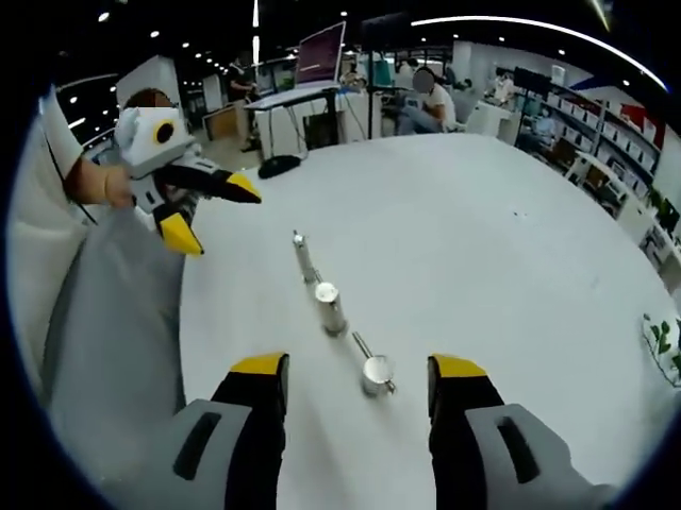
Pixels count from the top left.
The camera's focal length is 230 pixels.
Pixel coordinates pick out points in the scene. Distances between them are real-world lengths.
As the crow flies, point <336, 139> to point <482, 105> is 2999 millimeters.
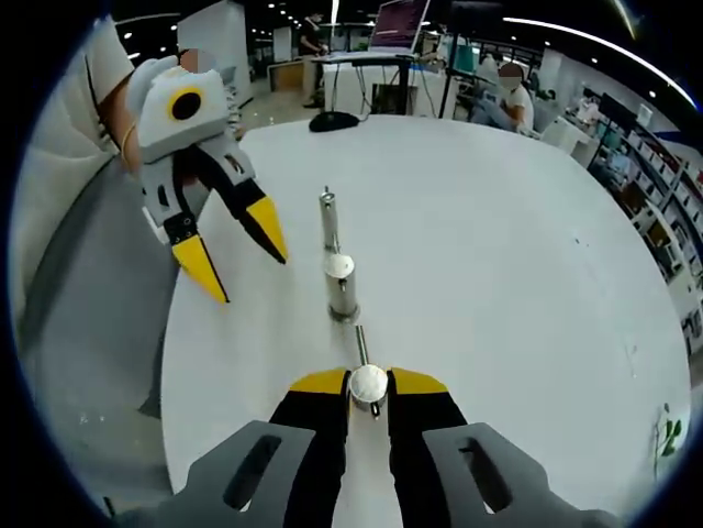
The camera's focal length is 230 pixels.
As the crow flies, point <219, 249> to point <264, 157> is 221 millimeters.
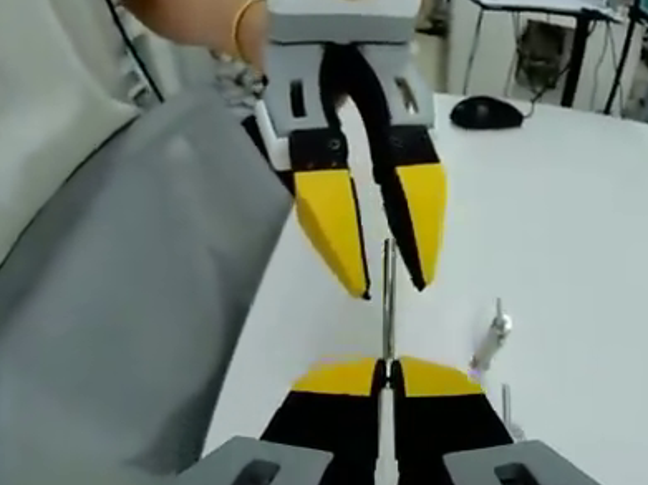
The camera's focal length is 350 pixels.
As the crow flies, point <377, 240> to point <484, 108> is 265 millimeters.
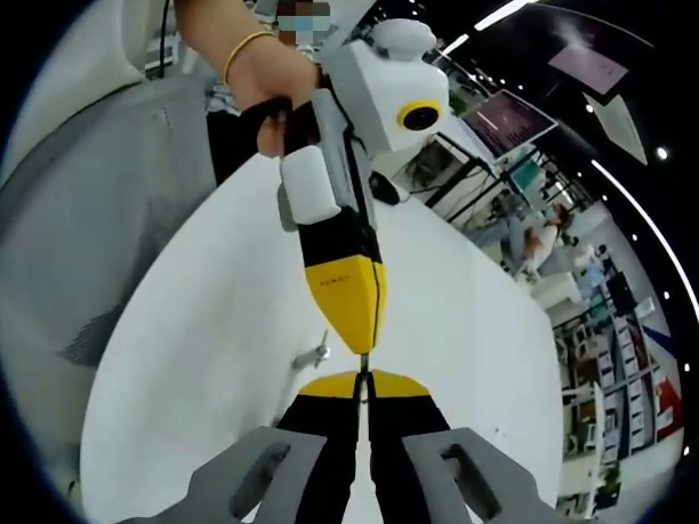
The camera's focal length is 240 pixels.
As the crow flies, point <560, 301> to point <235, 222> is 4084 millimeters.
